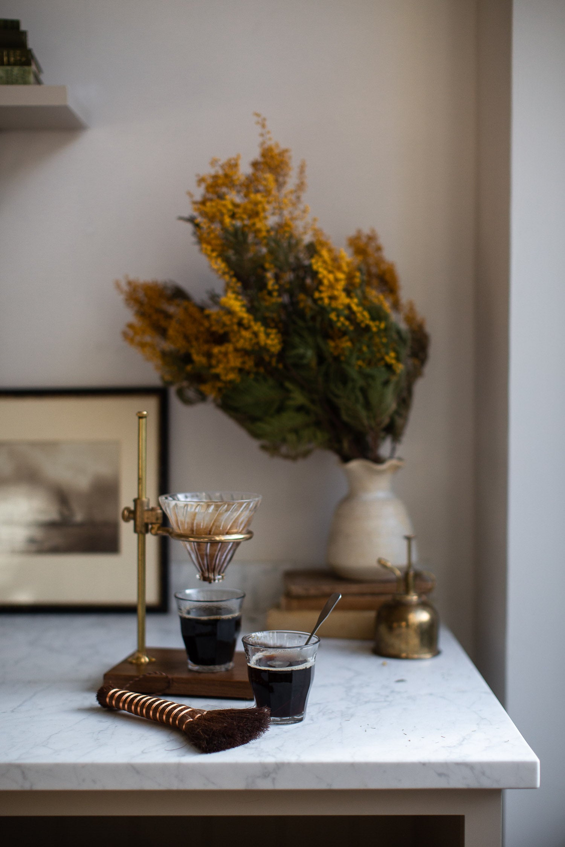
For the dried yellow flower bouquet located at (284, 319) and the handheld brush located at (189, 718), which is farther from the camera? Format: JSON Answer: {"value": "dried yellow flower bouquet"}
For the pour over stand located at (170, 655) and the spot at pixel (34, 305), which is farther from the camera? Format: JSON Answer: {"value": "spot at pixel (34, 305)"}
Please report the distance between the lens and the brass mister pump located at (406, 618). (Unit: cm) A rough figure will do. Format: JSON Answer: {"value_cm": 127}
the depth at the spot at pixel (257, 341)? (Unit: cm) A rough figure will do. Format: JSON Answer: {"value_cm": 131}
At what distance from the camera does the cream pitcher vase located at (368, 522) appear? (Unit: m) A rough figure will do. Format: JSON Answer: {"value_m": 1.37}
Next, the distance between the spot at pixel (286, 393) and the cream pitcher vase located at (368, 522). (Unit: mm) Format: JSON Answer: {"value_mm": 203}
